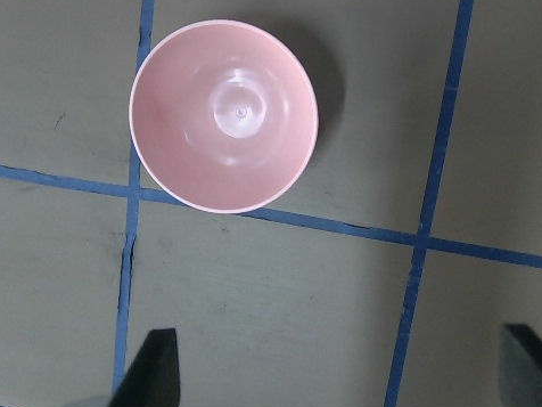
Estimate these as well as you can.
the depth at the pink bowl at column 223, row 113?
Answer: approximately 41.5 centimeters
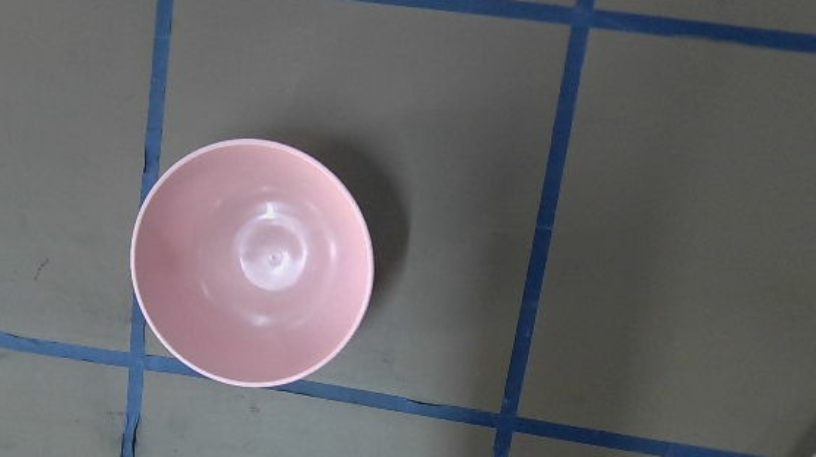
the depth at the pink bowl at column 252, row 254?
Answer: approximately 41.5 centimeters
